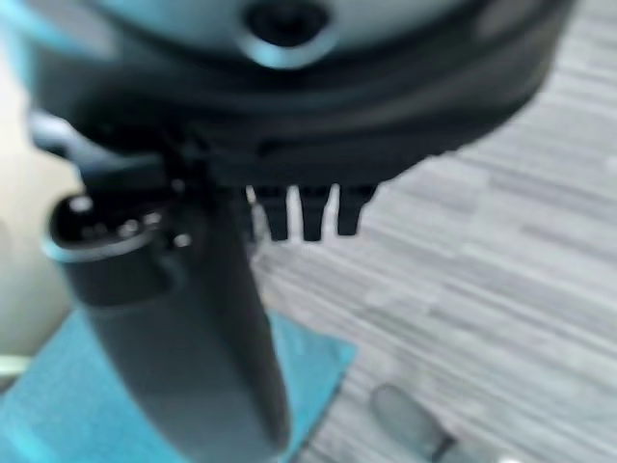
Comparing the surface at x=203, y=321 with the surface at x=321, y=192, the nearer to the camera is the surface at x=203, y=321.
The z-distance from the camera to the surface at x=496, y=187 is 549 millimeters.
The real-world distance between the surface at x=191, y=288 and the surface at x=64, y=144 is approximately 36 millimeters.
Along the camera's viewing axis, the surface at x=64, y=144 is 54 millimeters out.
